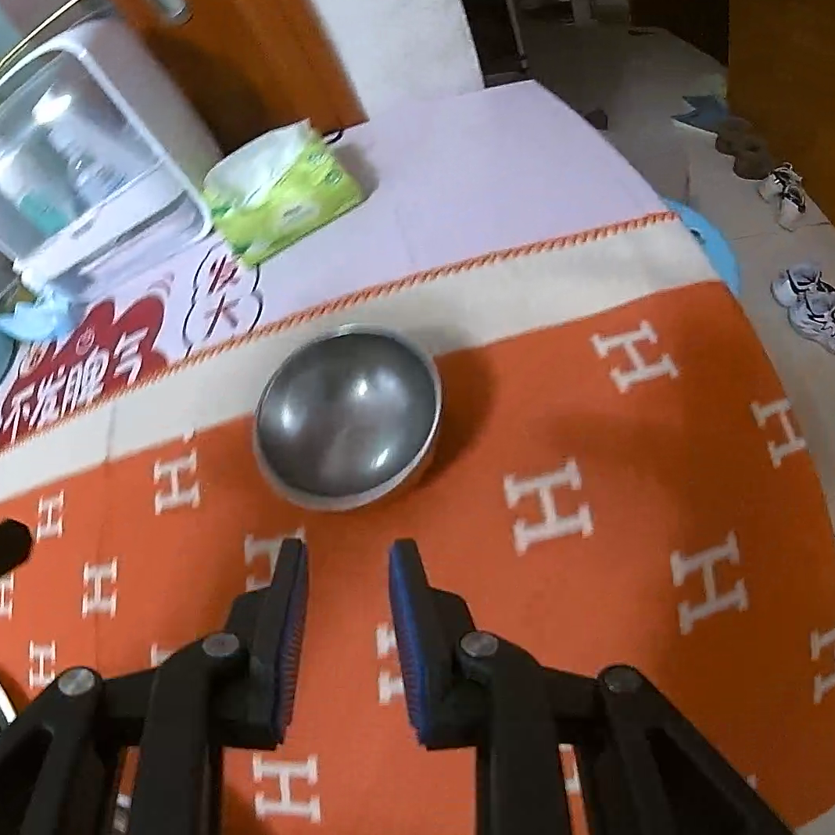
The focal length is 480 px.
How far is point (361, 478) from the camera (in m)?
0.255
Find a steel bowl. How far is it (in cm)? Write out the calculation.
Pixel: (346, 421)
Edges: (257, 459), (438, 377)
Size in pixels = √((438 − 257)² + (459 − 377)²) = 199 px
Physical size ≈ 11.1 cm
Distance from the camera = focal length × physical size / size in pixels = 480 × 11.1 / 199 = 26.8 cm
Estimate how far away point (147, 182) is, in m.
0.403
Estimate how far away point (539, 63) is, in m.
1.637
